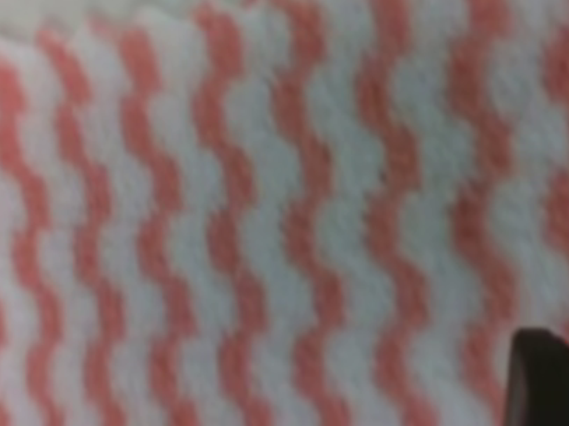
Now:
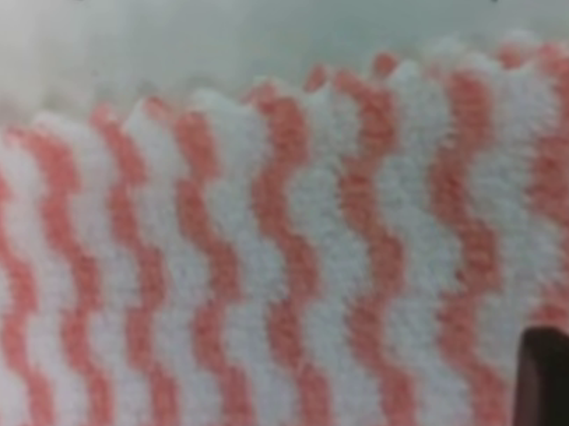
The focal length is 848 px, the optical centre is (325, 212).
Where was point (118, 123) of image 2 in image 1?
[63, 42]
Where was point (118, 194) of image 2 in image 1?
[64, 113]
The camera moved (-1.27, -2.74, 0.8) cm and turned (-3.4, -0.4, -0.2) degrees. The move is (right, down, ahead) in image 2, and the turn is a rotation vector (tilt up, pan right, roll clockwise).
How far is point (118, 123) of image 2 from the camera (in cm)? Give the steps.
In image 1: (63, 42)
Lens distortion: small
Without the rotation = (63, 42) rotated by (3.4, 0.4, 0.2) degrees = (67, -12)
Parallax in y = -12 - 123 = -135 px
Pixels from centre = -12 - 212 = -224 px
Depth = (focal length * move down - pixels from centre * move ahead) / parallax = (848 * (-2.74) - (-224) * 0.8) / (-135) = (-2323.52 - (-179.2)) / (-135) = -2144.32 / (-135) = 15.9 cm
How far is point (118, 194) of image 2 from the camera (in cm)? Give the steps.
In image 1: (64, 113)
Lens distortion: small
Without the rotation = (64, 113) rotated by (3.4, 0.4, 0.2) degrees = (69, 61)
Parallax in y = 61 - 194 = -133 px
Pixels from centre = 61 - 212 = -151 px
Depth = (focal length * move down - pixels from centre * move ahead) / parallax = (848 * (-2.74) - (-151) * 0.8) / (-133) = (-2323.52 - (-120.8)) / (-133) = -2202.72 / (-133) = 16.6 cm
